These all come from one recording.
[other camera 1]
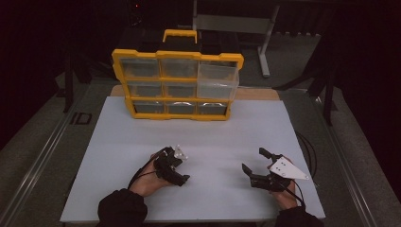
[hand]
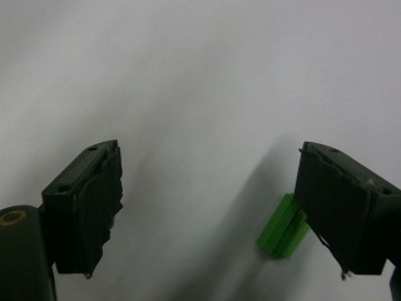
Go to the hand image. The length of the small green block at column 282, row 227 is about 0.02 meters.
